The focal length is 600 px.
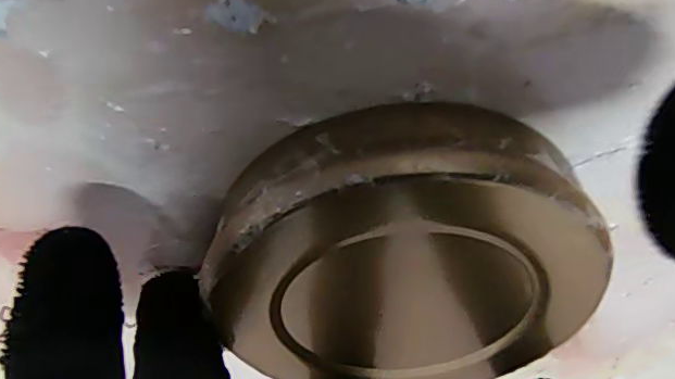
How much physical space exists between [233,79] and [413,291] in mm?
52

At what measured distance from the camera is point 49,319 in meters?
0.098

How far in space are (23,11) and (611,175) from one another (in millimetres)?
116

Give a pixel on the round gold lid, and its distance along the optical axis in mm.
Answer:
(405, 249), 106 mm

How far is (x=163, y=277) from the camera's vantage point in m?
0.136

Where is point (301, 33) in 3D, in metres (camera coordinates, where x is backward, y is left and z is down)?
(-0.101, 0.006, -0.025)

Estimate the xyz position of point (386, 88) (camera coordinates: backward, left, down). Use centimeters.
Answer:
(-11.0, -0.9, -1.8)

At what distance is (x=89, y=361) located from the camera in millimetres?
96

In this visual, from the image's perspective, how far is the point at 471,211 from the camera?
0.323 ft

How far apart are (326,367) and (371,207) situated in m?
0.049

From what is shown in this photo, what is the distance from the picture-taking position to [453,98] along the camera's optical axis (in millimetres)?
113

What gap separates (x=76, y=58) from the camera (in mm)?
101

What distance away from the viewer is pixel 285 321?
0.382 ft

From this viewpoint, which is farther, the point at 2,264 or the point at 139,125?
the point at 2,264

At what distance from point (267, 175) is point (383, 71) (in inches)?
1.10

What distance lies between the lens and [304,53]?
0.104 metres
